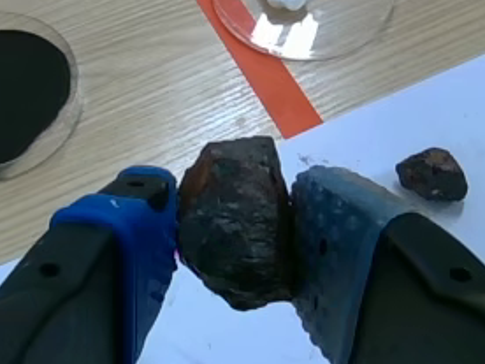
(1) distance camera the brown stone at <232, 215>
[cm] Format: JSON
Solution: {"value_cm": 13.3}
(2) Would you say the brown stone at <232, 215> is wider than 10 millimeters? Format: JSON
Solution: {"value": true}
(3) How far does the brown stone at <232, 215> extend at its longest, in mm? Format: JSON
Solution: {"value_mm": 34}
